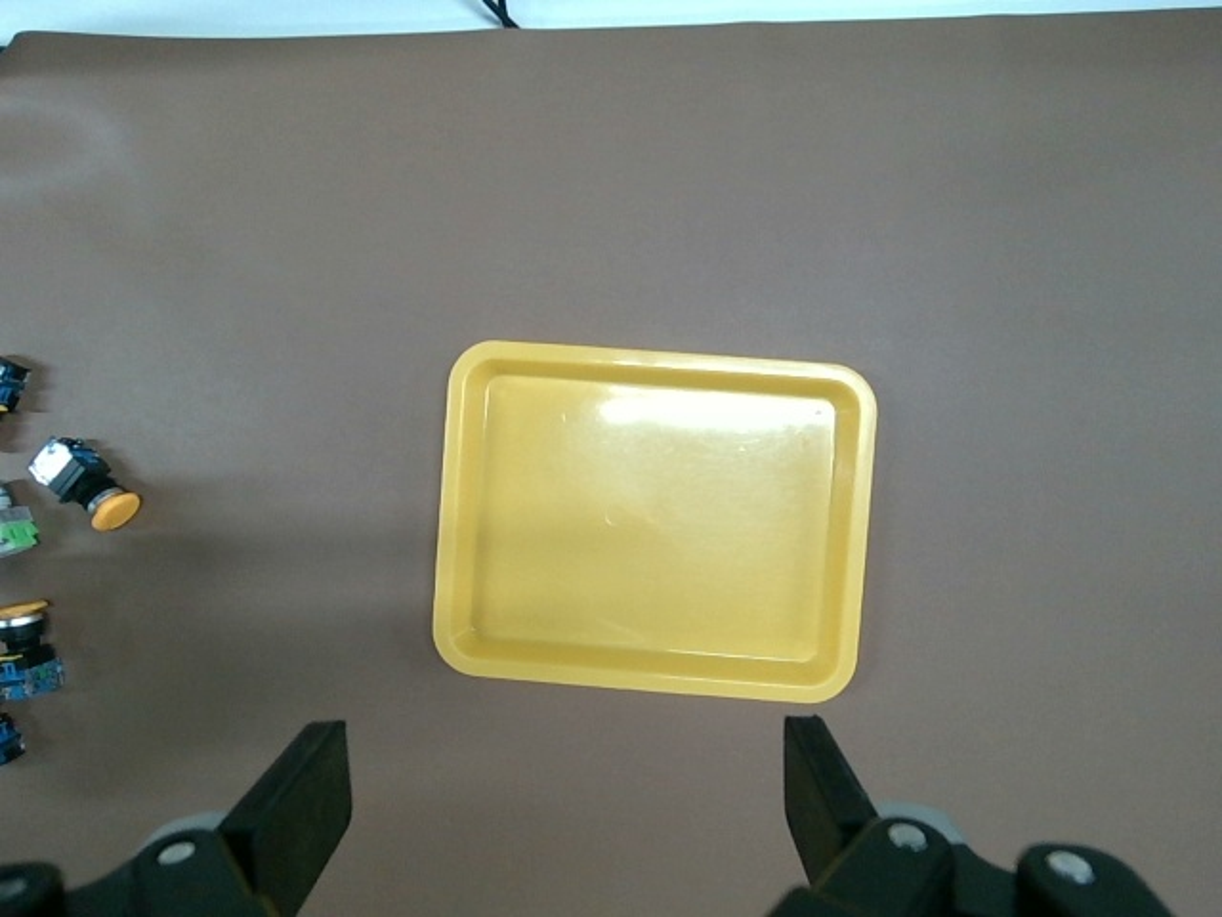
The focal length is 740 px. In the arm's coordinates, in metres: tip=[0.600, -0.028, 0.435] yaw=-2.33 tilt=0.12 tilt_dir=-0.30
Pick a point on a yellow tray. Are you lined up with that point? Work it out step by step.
Yellow tray: pixel (655, 514)
Spot straight below the gripper: (627, 532)
Gap right in the image: about 0.022 m
Gap up in the image: about 0.014 m
Image right, in the arm's axes = (cos(yaw), sin(yaw)) = (cos(-2.33), sin(-2.33)) = (-0.688, -0.725)
Image up, in the arm's axes = (-sin(yaw), cos(yaw)) = (0.725, -0.688)
Move = gap right * image right + gap up * image up = 0.022 * (-0.688, -0.725) + 0.014 * (0.725, -0.688) = (-0.005, -0.026) m
Target = tip + move = (0.600, -0.028) + (-0.005, -0.026) = (0.595, -0.054) m
Distance to move = sqrt((-0.005)^2 + (-0.026)^2) = 0.026 m
Lined up (within 0.02 m)? 0.026 >= 0.02, so no
